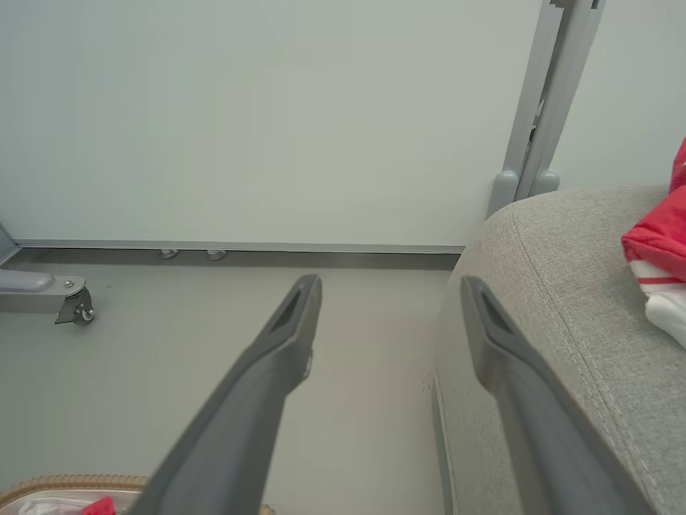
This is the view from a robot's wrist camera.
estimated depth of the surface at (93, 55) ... 55.3 cm
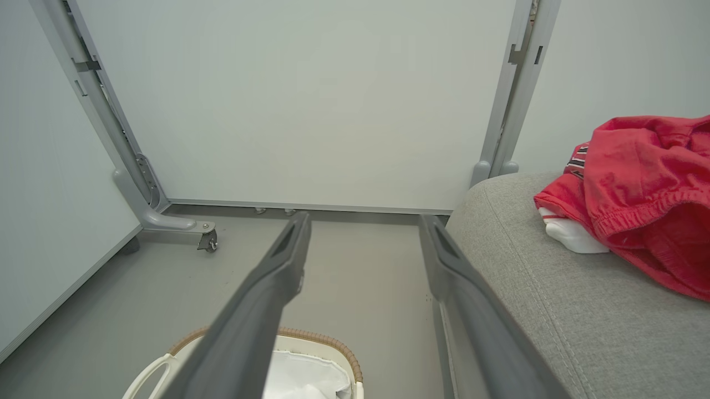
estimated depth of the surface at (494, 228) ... 36.2 cm
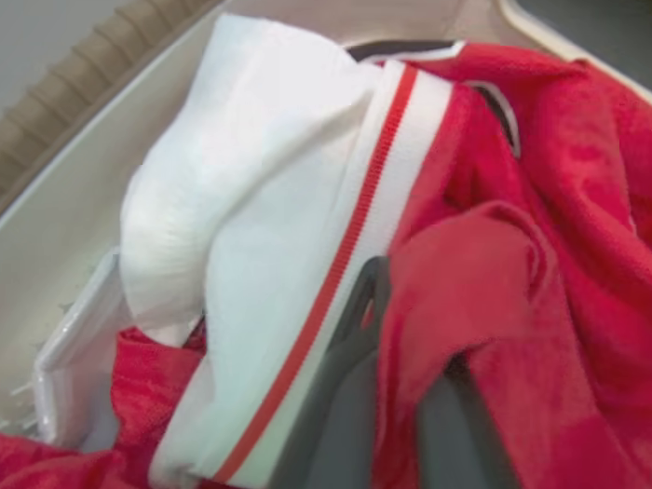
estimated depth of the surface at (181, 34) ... 14.2 cm
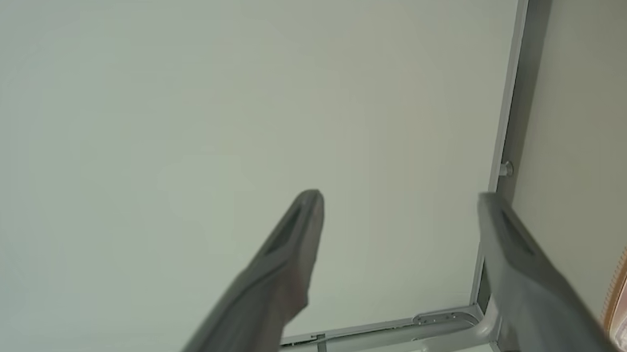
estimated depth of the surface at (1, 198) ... 82.5 cm
